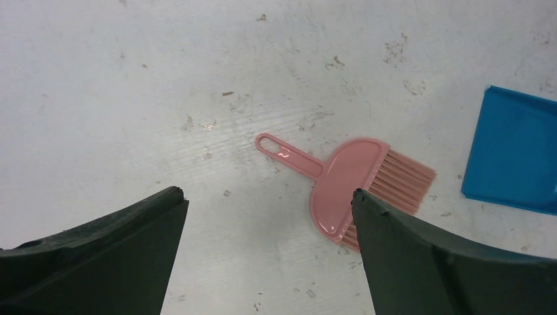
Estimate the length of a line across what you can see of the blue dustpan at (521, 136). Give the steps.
Actual size: about 12.6 cm
Endpoints: (508, 205), (530, 95)
Apparent size = sqrt((530 - 508)^2 + (205 - 95)^2) = 112 px
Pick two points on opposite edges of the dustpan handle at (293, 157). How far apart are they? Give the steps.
Actual size: about 8.2 cm
Endpoints: (256, 138), (322, 173)
Apparent size = sqrt((322 - 256)^2 + (173 - 138)^2) = 75 px
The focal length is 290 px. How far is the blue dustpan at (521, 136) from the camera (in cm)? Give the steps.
Distance = focal length * actual size / apparent size = 290 * 12.6 / 112 = 32.6 cm
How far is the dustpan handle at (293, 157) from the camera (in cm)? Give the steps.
Distance = focal length * actual size / apparent size = 290 * 8.2 / 75 = 31.7 cm
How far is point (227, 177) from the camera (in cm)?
31.4
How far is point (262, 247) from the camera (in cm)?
31.4
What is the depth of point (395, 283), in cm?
9.3
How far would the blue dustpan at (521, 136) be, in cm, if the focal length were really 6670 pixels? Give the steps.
Distance = focal length * actual size / apparent size = 6670 * 12.6 / 112 = 750.4 cm
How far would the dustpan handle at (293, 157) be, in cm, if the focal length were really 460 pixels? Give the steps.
Distance = focal length * actual size / apparent size = 460 * 8.2 / 75 = 50.3 cm
